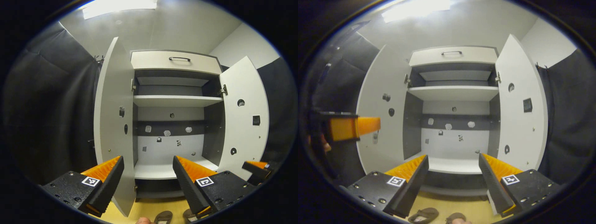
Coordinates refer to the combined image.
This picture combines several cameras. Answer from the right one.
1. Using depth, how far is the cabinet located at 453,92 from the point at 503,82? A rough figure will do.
approx. 27 cm
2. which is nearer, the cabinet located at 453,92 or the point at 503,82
the point at 503,82
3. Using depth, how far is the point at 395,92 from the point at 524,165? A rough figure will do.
approx. 56 cm
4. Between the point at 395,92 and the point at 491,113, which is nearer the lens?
the point at 395,92
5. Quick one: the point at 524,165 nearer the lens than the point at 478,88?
yes
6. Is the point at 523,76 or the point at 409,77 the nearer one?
the point at 523,76
